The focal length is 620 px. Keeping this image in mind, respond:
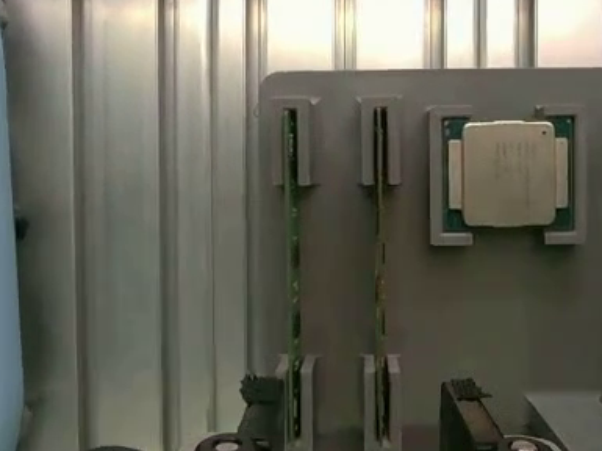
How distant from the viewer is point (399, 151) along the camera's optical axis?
0.800ft

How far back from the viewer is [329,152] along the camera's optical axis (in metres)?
0.267

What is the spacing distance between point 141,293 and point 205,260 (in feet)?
0.108

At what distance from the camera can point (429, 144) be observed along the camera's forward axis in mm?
255

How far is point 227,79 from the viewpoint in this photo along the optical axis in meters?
0.275

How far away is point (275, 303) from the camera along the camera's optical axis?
0.277 meters

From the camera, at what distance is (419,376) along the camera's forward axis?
0.887ft

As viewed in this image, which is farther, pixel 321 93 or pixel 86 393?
pixel 86 393

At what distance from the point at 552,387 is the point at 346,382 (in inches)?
3.58

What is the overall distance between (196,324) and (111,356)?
4.2 centimetres

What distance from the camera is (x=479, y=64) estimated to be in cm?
26.7

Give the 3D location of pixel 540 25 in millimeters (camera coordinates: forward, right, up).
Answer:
(262, 106, 88)

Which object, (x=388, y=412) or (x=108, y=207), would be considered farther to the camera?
(x=108, y=207)

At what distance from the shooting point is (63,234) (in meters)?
0.284

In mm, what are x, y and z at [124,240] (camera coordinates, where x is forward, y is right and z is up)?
(283, -79, -6)

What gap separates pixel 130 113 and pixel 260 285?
0.317ft

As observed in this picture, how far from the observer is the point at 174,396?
0.287 metres

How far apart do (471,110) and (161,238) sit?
0.482ft

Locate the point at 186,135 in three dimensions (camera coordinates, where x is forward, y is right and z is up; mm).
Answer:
(278, -51, 41)

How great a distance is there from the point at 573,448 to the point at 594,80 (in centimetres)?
15.1
